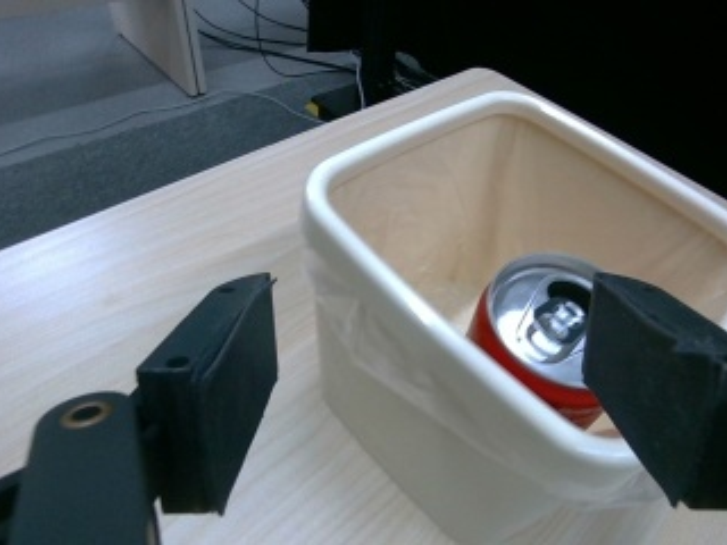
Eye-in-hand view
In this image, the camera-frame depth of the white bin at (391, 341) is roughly 17.6cm.
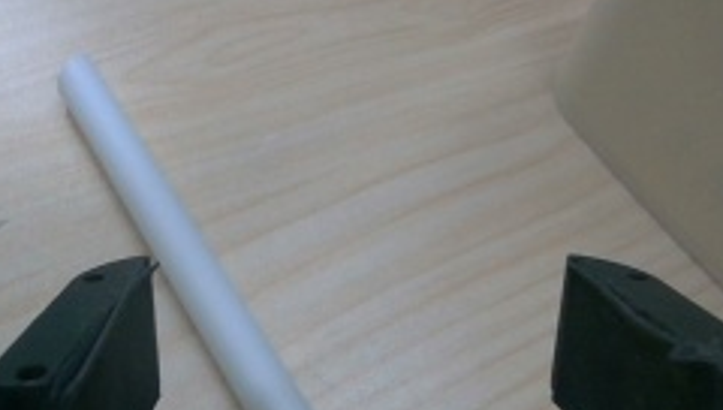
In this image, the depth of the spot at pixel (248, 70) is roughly 20.4cm.
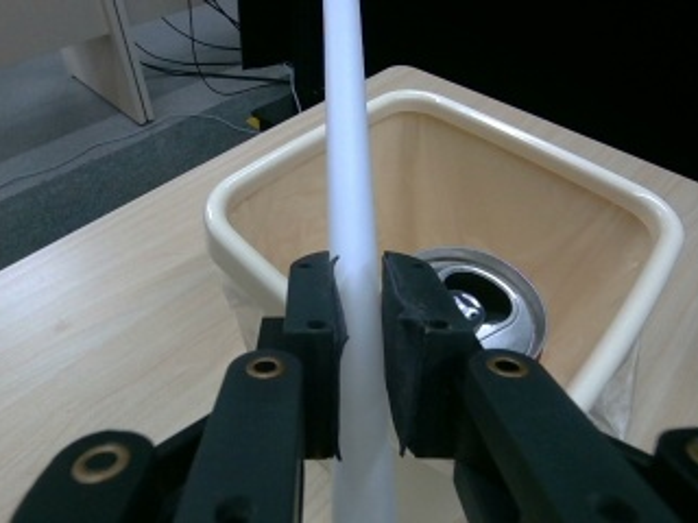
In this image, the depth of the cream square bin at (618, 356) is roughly 16.0cm.
